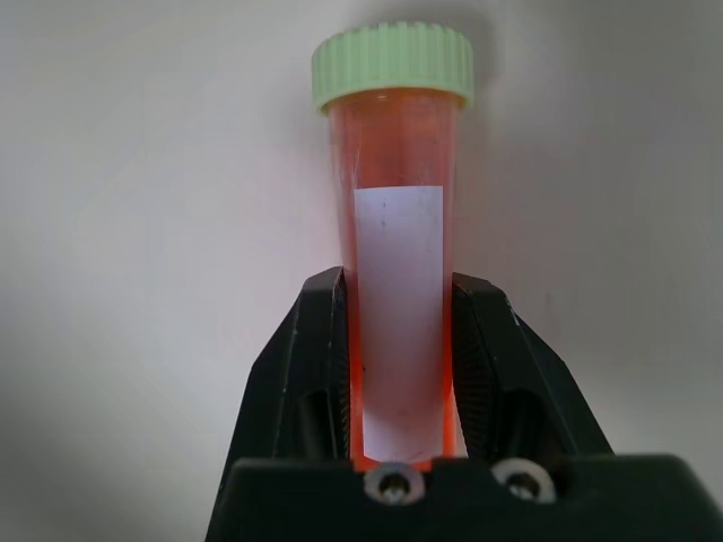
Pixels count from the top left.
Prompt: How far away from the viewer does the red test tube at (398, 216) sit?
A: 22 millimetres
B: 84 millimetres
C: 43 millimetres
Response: B

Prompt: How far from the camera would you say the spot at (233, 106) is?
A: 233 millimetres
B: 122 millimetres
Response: B

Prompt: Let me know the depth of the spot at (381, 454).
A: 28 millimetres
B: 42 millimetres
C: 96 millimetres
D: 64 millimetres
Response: C

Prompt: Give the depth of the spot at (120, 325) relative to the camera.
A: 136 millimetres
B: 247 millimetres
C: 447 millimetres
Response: A

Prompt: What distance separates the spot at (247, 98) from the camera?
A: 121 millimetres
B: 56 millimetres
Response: A

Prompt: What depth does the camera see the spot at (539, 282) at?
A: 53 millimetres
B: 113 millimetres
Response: B

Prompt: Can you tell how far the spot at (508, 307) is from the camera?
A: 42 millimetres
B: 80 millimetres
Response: B

